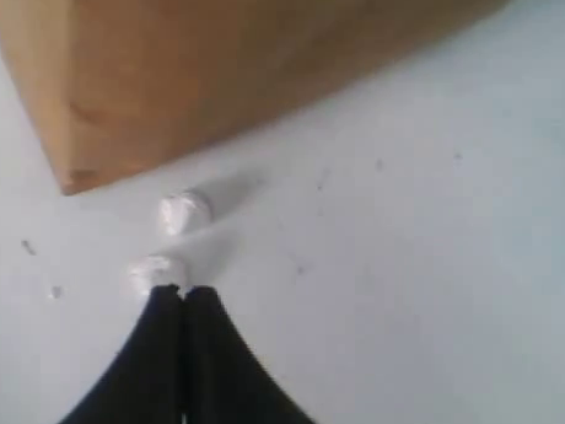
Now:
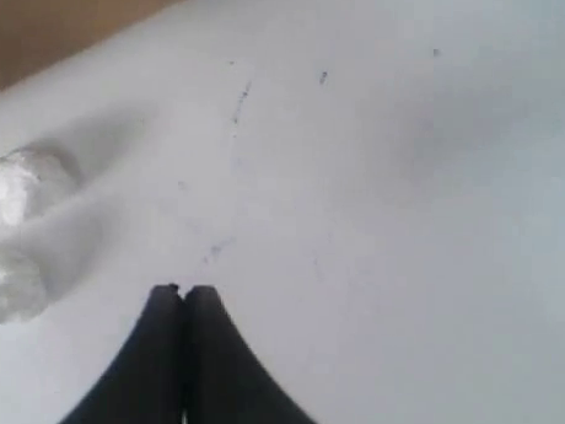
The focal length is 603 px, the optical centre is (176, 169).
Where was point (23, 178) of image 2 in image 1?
[185, 204]
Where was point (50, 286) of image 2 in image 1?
[190, 279]
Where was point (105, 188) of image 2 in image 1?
[231, 223]
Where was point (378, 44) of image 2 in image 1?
[420, 147]
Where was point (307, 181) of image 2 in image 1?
[371, 232]
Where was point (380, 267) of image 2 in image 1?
[425, 298]
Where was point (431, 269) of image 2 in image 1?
[464, 304]
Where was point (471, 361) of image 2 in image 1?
[497, 377]
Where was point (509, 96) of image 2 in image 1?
[517, 189]
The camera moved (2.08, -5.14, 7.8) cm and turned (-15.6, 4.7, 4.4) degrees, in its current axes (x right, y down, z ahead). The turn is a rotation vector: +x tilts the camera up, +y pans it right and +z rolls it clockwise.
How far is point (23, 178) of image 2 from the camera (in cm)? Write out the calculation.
In image 1: (185, 204)
Lens distortion: small
With the camera's turn undone = (185, 204) rotated by (15.6, -4.7, -4.4) degrees = (131, 39)
Shift in y = 39 - 178 = -139 px
Pixels from centre = 39 - 169 = -130 px
Depth = (focal length × move down - pixels from centre × move ahead) / shift = (603 × (-5.14) - (-130) × 7.8) / (-139) = (-3099.42 - (-1014)) / (-139) = -2085.42 / (-139) = 15.0 cm
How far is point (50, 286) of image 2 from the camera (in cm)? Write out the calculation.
In image 1: (190, 279)
Lens distortion: small
With the camera's turn undone = (190, 279) rotated by (15.6, -4.7, -4.4) degrees = (142, 114)
Shift in y = 114 - 286 = -172 px
Pixels from centre = 114 - 169 = -55 px
Depth = (focal length × move down - pixels from centre × move ahead) / shift = (603 × (-5.14) - (-55) × 7.8) / (-172) = (-3099.42 - (-429)) / (-172) = -2670.42 / (-172) = 15.5 cm
